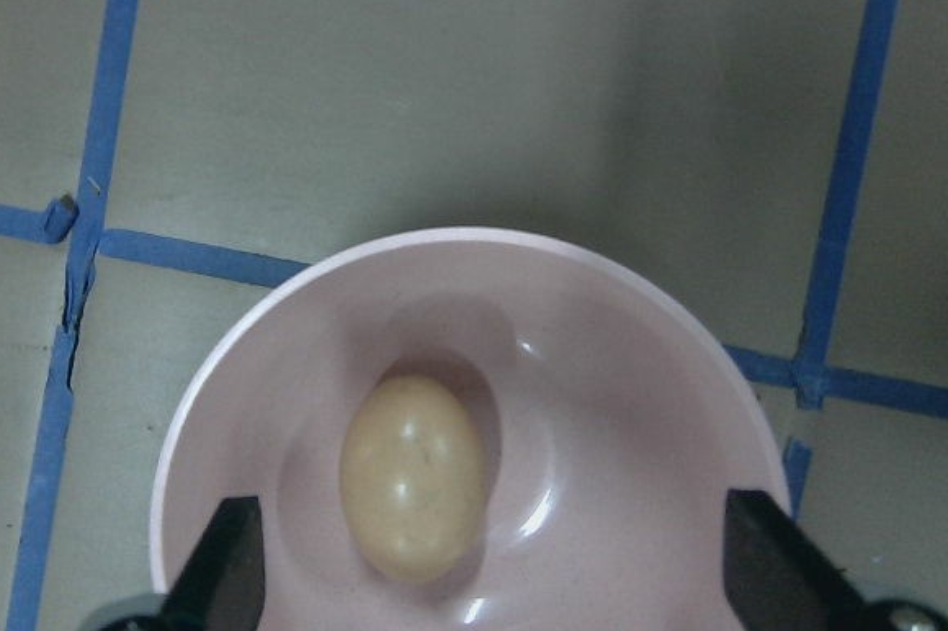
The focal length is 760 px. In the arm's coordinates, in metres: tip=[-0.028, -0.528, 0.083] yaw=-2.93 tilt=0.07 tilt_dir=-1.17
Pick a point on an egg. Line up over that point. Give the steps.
Egg: pixel (412, 448)
Spot straight below the gripper: (476, 441)
Gap right in the picture ≈ -0.017 m
Gap up in the picture ≈ 0.000 m
Picture right, in the arm's axes = (cos(yaw), sin(yaw)) = (cos(-2.93), sin(-2.93)) = (-0.978, -0.210)
Picture up, in the arm's axes = (-sin(yaw), cos(yaw)) = (0.210, -0.978)
Move = gap right * picture right + gap up * picture up = -0.017 * (-0.978, -0.210) + 0.000 * (0.210, -0.978) = (0.017, 0.004) m
Goal = tip + move = (-0.028, -0.528) + (0.017, 0.004) = (-0.011, -0.524) m
Length of the move = sqrt(0.017^2 + 0.004^2) = 0.017 m
Lined up before moving (within 0.02 m)? 0.017 < 0.02, so yes
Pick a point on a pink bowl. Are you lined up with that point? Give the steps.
Pink bowl: pixel (618, 419)
Spot straight below the gripper: (476, 441)
Gap right in the picture ≈ 0.043 m
Gap up in the picture ≈ 0.003 m
Picture right, in the arm's axes = (cos(yaw), sin(yaw)) = (cos(-2.93), sin(-2.93)) = (-0.978, -0.210)
Picture up, in the arm's axes = (-sin(yaw), cos(yaw)) = (0.210, -0.978)
Move = gap right * picture right + gap up * picture up = 0.043 * (-0.978, -0.210) + 0.003 * (0.210, -0.978) = (-0.041, -0.012) m
Goal = tip + move = (-0.028, -0.528) + (-0.041, -0.012) = (-0.069, -0.540) m
Length of the move = sqrt((-0.041)^2 + (-0.012)^2) = 0.043 m
Lined up (within 0.02 m)? 0.043 >= 0.02, so no
